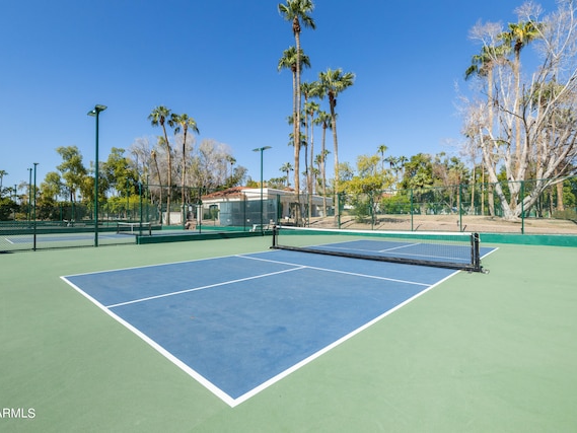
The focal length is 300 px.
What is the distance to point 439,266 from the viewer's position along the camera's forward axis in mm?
8394

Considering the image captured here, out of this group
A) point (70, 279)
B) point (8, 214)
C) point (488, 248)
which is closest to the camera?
point (70, 279)

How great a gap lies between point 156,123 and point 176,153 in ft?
45.6

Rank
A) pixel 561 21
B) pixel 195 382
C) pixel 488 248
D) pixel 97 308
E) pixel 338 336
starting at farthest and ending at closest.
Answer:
1. pixel 561 21
2. pixel 488 248
3. pixel 97 308
4. pixel 338 336
5. pixel 195 382

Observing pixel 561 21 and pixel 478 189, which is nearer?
pixel 561 21

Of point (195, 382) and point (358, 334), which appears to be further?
point (358, 334)

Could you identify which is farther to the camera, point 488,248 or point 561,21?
point 561,21

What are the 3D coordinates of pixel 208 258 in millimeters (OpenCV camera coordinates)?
(-2816, 1468, 10588)

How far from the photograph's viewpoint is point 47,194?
50.0m

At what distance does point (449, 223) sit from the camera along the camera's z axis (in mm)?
22087

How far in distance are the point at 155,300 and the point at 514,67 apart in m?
30.1

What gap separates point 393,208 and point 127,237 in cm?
1973

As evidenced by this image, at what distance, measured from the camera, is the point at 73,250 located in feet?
42.9

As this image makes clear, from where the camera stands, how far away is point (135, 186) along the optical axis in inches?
2227

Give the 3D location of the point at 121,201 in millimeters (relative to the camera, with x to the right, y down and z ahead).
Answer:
(-27757, -2502, 49871)

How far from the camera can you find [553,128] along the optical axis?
2247 cm

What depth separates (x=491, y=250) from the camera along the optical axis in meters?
12.6

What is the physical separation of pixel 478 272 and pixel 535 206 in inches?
840

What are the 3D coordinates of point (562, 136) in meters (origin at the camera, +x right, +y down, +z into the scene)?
(19.72, -5.76, 21.78)

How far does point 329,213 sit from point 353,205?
17.0 m

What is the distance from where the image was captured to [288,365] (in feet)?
9.97

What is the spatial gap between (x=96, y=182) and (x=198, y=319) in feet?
41.4

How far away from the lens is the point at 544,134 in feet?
75.7
